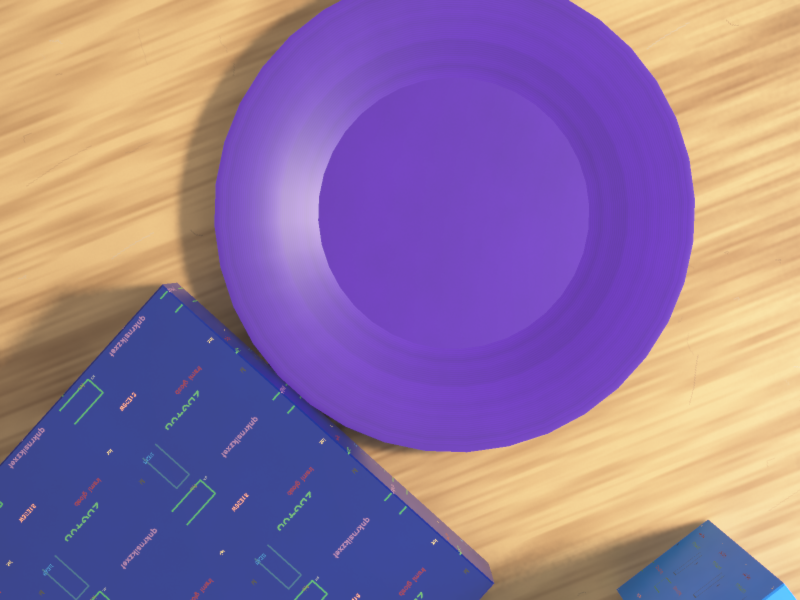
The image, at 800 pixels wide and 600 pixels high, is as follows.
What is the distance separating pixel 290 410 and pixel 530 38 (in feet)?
0.714

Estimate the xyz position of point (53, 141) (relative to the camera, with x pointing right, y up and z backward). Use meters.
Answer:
(-0.173, 0.079, -0.847)

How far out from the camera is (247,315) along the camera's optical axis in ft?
2.723

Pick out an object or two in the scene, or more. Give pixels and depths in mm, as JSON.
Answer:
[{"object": "plate", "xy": [454, 217], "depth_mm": 844}]

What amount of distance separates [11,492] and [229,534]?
0.342 ft

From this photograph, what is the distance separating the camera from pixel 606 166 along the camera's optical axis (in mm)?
840

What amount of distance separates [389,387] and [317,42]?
17.3 cm

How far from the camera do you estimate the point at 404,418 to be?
2.737ft

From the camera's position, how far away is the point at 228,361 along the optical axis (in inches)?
31.30

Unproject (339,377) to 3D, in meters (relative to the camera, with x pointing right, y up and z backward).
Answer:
(-0.030, -0.038, -0.836)

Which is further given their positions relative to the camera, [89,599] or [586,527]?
[586,527]

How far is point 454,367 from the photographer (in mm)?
843

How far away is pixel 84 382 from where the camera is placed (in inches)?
31.31

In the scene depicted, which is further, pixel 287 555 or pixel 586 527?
pixel 586 527

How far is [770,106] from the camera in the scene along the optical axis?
0.847 metres

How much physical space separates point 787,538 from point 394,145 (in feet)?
0.916

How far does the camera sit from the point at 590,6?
84.6cm
